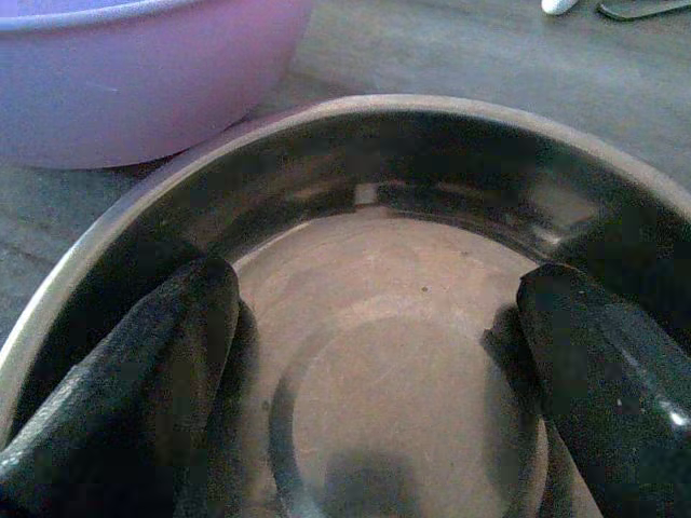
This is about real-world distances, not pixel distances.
Q: Length of the straight line joining the spot at (296, 377) and the spot at (257, 309)? No need to be exact.
A: 0.02 meters
Q: Has the spot at (454, 283) got more than 0.051 meters of space between it and the camera? (yes/no)
A: yes
Q: Depth to the spot at (382, 138), please. No need to be exact.
A: 0.11 meters
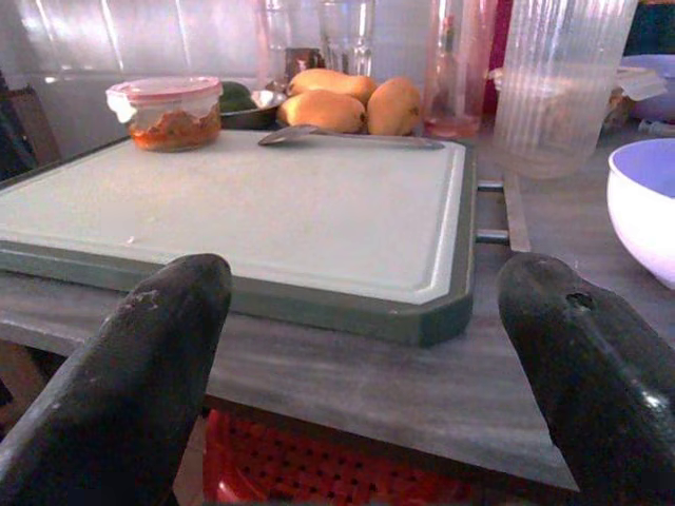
Q: Length of the straight line joining the spot at (156, 121) and the spot at (341, 404)? No need to be exact.
A: 0.34 meters
Q: Has the spot at (47, 253) got more than 0.4 meters of space between it and the camera? (yes/no)
A: no
Q: Depth to the spot at (341, 404), please. No need to be exact.
A: 0.18 meters
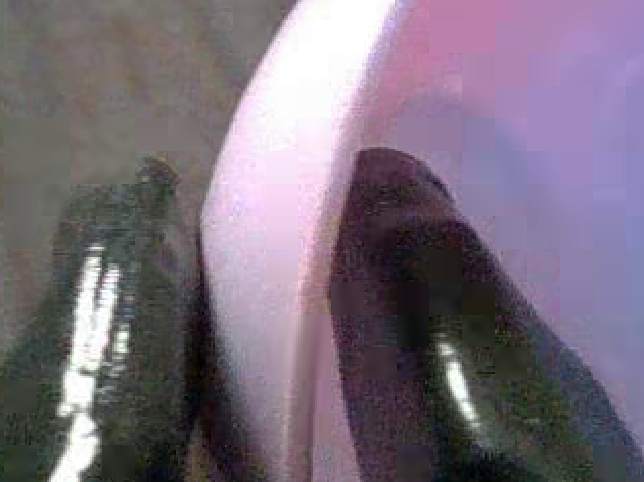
Q: Length of the straight line joining the spot at (377, 293) and the spot at (626, 78)? No need to be exact.
A: 0.10 meters
Q: Has the spot at (600, 54) got more than 0.1 meters of space between it and the camera? (yes/no)
A: yes
Q: Depth to the spot at (428, 323), please. No need to be exact.
A: 0.07 meters
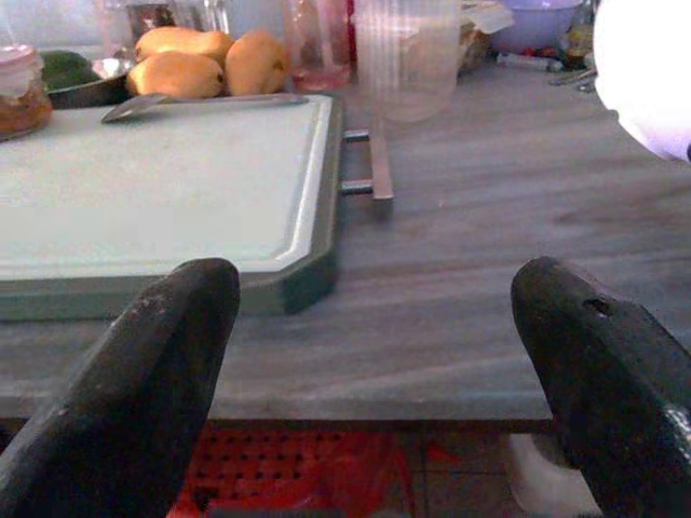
Q: Length of the straight line joining the spot at (632, 399) and the spot at (123, 63)? No need to be exact.
A: 0.60 meters
Q: Has the spot at (327, 314) got more than 0.14 meters of space between it and the camera? (yes/no)
A: yes
Q: Depth to the spot at (672, 368), please. No need to be exact.
A: 0.06 meters
